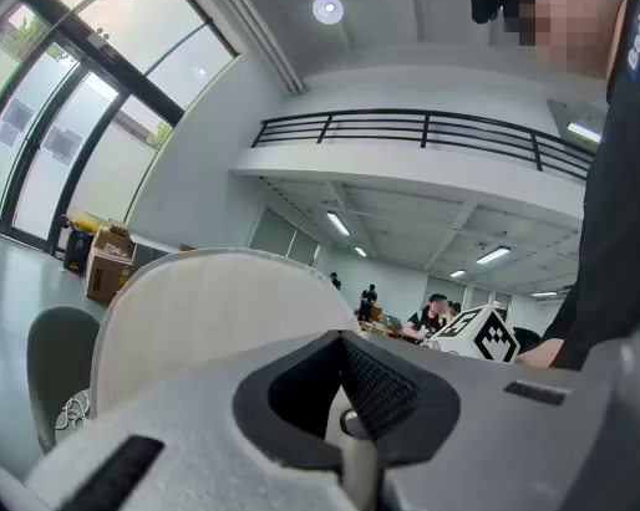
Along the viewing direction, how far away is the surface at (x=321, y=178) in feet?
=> 7.7 feet
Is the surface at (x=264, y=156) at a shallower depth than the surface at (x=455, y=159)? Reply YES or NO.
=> NO
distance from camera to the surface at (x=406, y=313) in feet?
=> 16.8 feet
